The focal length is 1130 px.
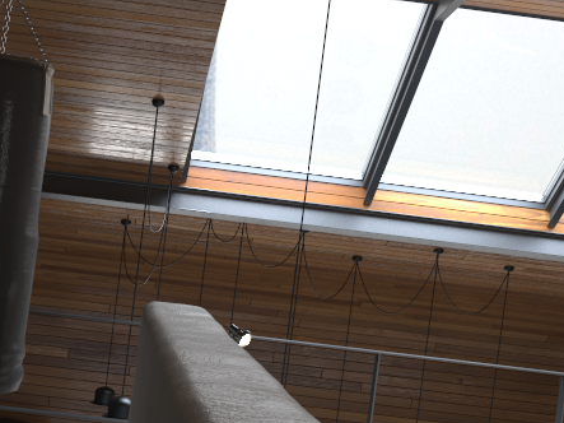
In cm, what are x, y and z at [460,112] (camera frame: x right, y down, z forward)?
(116, -64, 762)

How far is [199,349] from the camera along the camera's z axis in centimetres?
263

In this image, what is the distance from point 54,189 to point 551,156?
133 inches

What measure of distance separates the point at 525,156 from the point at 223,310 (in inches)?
125

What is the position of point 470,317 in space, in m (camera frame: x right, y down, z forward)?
(1.61, 0.92, 9.97)

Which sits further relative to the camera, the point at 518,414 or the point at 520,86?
the point at 518,414

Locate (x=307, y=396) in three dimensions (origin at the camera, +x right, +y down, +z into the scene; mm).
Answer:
(224, 1652, 10105)

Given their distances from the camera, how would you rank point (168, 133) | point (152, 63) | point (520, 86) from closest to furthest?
point (152, 63) → point (168, 133) → point (520, 86)

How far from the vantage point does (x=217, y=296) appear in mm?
9761

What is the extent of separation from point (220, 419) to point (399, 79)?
5824 millimetres

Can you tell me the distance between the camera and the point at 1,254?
4.13 metres

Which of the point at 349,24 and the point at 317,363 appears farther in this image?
the point at 317,363

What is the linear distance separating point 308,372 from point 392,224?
8.43ft

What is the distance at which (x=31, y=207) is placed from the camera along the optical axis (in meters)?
4.25

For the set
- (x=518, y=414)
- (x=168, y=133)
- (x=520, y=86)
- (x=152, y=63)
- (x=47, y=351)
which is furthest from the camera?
(x=518, y=414)

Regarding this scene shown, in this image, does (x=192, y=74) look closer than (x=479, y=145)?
Yes

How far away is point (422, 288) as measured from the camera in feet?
28.2

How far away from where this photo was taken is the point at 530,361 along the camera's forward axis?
1038 cm

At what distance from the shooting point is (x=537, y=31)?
7110mm

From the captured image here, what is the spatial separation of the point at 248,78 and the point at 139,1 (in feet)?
5.87

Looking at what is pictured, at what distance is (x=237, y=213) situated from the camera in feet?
25.6

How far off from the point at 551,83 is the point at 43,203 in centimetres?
359

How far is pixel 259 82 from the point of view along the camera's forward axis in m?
7.39
